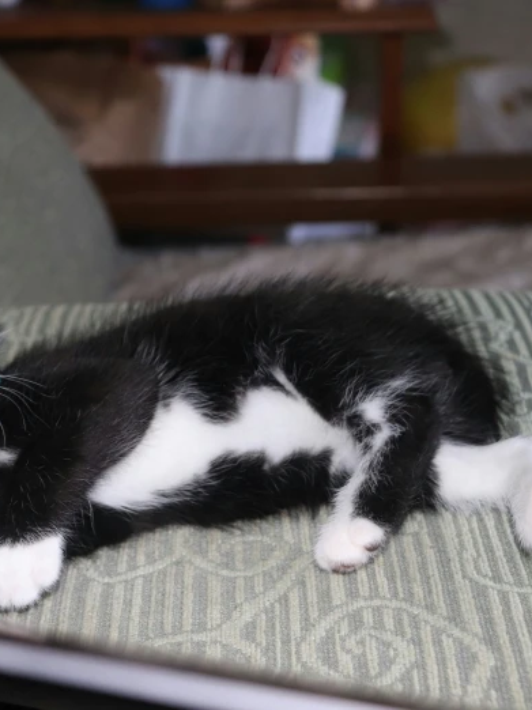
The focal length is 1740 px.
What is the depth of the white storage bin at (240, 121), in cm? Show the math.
Edge pixels: (162, 114), (342, 114)
Actual size ≈ 12.5 cm
Size in the image = 342 - 162 = 180 px
Distance from the camera = focal length · actual size / size in the image = 1740 · 12.5 / 180 = 120.8 cm
